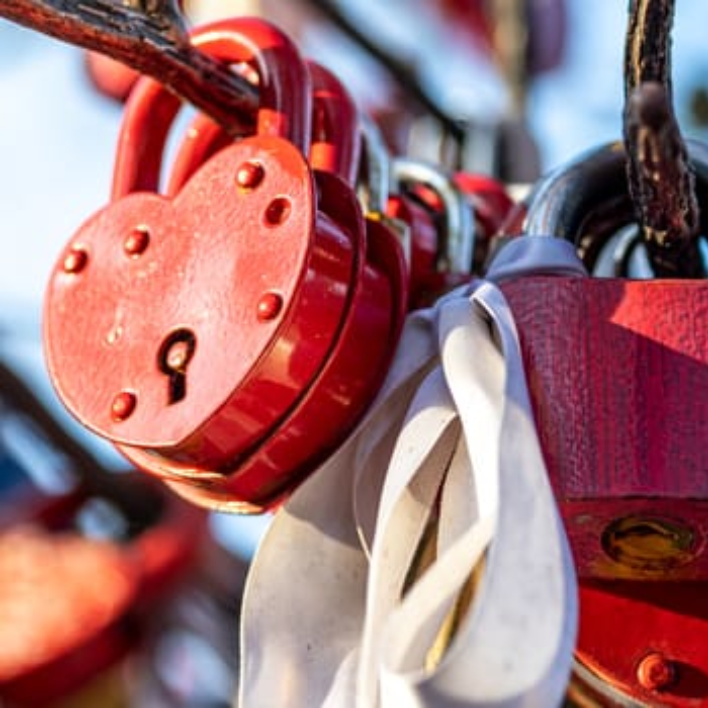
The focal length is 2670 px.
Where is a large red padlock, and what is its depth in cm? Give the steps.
Location: (223, 298)
Edges: (207, 504), (247, 19)
Span in pixels = sqrt((247 - 207)^2 + (504 - 19)^2) = 487 px
Real span: about 7.4 cm
Depth = focal length * real span / span in pixels = 2670 * 7.4 / 487 = 40.6 cm
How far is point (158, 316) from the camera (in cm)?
40.8
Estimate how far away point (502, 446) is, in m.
0.385
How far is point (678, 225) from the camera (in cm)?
40.8
